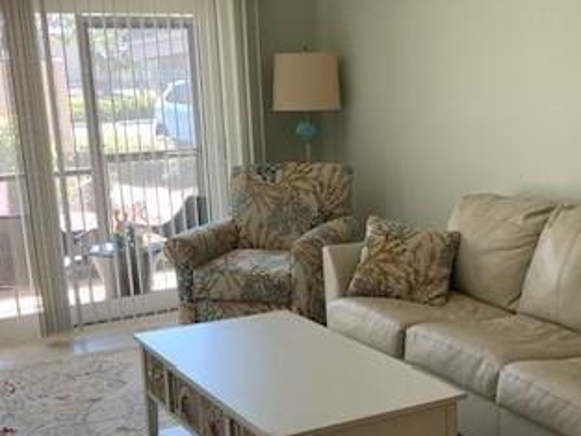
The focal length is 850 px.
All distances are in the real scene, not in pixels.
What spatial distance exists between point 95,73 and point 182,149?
68 centimetres

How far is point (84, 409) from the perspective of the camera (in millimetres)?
3753

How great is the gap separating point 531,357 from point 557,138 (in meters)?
1.35

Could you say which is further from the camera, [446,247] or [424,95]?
[424,95]

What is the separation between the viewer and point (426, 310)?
3.53 metres

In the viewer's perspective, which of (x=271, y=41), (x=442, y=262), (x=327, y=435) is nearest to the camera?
(x=327, y=435)

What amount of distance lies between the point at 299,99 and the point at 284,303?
1.38 metres

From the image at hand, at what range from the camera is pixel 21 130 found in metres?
4.77

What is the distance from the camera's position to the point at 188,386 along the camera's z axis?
2.74 m

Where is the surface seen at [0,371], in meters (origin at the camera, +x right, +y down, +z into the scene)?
(-1.46, 0.78, 4.33)

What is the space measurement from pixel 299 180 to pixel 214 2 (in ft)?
4.13

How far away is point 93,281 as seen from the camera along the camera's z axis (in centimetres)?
510

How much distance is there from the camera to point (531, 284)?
11.3 ft

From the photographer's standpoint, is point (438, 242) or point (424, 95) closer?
point (438, 242)

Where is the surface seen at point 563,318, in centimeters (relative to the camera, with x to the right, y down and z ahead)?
(107, 39, 325)

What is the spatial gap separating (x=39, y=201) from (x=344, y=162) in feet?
6.23

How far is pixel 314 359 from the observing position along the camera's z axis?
278 cm

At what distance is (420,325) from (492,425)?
56cm

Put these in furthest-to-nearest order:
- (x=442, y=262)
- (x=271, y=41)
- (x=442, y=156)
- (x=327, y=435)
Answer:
(x=271, y=41), (x=442, y=156), (x=442, y=262), (x=327, y=435)

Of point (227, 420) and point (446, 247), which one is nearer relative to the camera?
point (227, 420)

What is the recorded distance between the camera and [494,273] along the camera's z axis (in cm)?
363

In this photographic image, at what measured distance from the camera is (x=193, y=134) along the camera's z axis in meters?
5.32

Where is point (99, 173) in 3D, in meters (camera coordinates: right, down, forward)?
(-1.11, -0.25, 5.04)
